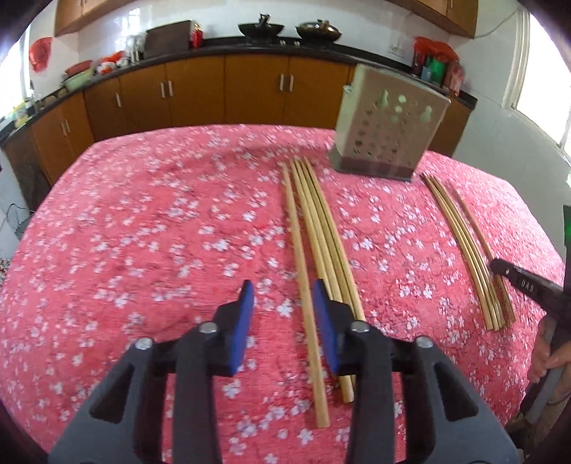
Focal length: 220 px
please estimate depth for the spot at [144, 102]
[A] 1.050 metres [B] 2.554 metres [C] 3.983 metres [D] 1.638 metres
A
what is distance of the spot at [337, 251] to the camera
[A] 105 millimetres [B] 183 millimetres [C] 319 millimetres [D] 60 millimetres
B
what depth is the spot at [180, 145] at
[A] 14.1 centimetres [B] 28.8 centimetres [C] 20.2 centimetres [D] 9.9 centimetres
B
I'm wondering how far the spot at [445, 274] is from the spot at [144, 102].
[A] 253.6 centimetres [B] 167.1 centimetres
B
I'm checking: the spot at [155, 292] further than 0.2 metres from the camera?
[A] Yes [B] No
B
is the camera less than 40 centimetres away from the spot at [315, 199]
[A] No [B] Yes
B
